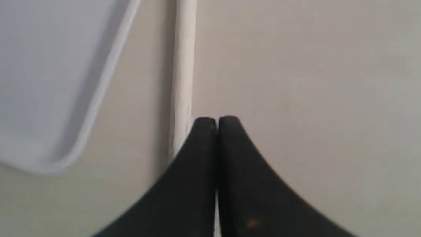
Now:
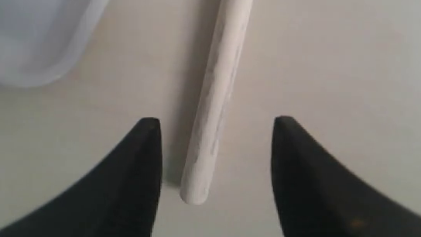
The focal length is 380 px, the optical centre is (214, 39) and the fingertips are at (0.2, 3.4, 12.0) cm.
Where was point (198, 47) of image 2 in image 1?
[162, 127]
